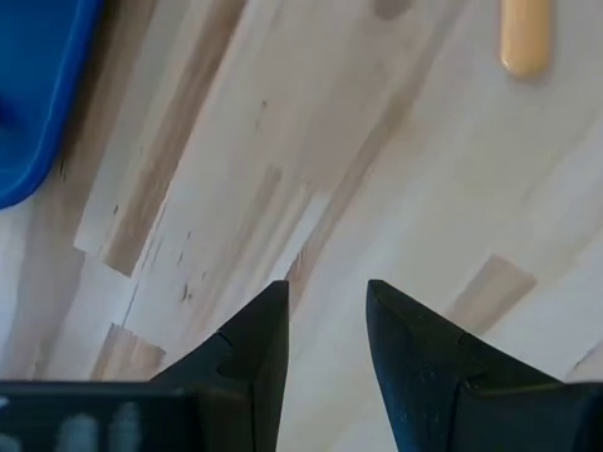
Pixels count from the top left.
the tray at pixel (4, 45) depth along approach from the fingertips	0.158 metres
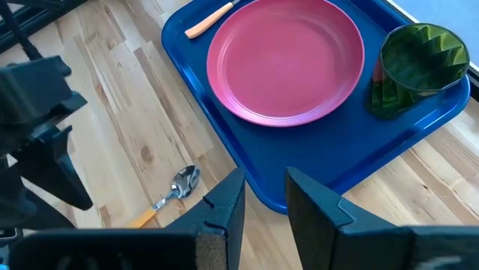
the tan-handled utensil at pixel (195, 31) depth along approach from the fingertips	0.417 metres
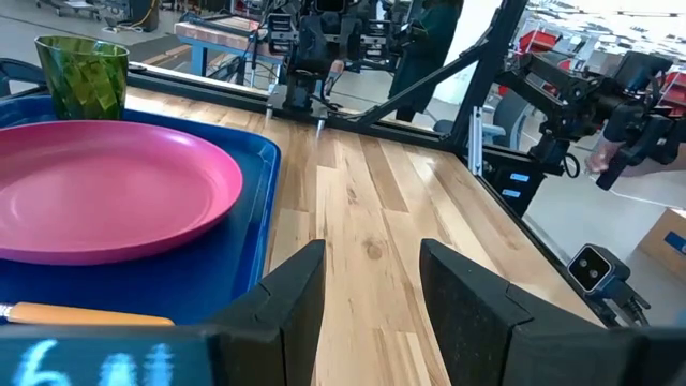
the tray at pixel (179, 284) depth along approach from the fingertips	0.144 metres
